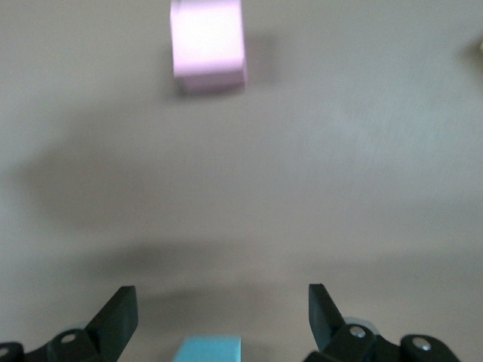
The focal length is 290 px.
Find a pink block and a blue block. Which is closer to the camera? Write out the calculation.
Pink block: at (207, 26), depth ≈ 25.9 cm
Blue block: at (215, 348), depth ≈ 29.6 cm
Depths: 25.9 < 29.6
Answer: pink block
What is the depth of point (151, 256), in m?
0.312
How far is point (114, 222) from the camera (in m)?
0.317
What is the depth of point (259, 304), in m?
0.304
